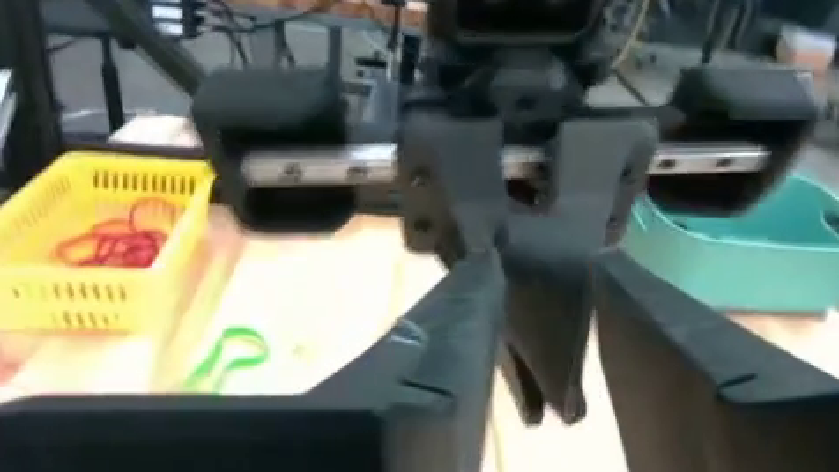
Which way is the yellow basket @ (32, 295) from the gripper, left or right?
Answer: left
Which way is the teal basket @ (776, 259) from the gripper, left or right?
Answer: right
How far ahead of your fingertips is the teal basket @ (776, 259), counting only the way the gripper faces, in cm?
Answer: 30.2
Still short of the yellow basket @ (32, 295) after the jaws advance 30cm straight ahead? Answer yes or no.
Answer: no
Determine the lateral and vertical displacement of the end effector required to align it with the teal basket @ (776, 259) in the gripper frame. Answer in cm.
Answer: right by 20.5, then down by 16.2
